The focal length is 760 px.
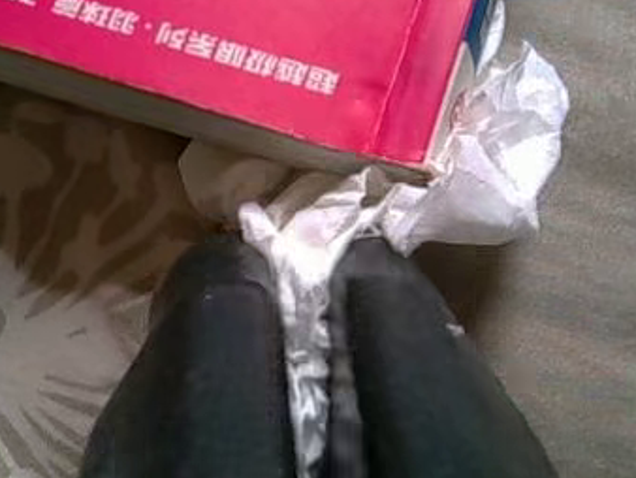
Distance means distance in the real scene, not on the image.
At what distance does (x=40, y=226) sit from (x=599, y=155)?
8.3cm

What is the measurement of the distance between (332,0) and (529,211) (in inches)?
1.44

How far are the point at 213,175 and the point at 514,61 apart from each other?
0.048 metres

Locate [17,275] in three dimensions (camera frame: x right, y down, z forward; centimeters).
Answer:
(-4.4, 0.5, 10.8)

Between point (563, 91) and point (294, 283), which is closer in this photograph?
point (294, 283)

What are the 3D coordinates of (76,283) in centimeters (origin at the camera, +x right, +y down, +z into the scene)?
(-3.5, 0.6, 10.8)

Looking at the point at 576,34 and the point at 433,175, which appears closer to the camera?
the point at 433,175

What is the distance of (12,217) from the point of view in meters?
0.108

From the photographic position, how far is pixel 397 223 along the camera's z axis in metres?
0.095

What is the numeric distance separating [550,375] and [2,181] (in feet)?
0.269

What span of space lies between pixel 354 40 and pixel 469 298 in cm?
4.0

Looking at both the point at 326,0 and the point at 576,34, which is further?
the point at 576,34

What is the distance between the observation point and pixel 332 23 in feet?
0.309

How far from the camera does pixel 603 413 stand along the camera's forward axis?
101 millimetres

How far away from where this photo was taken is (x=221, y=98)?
0.090 m

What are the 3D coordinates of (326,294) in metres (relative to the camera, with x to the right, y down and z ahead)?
(0.001, 0.006, 0.084)

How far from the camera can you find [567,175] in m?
0.112

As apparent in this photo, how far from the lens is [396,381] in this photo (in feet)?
0.211

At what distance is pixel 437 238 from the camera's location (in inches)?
3.84

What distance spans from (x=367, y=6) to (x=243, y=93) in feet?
0.065

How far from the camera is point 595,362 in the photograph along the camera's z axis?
104 mm
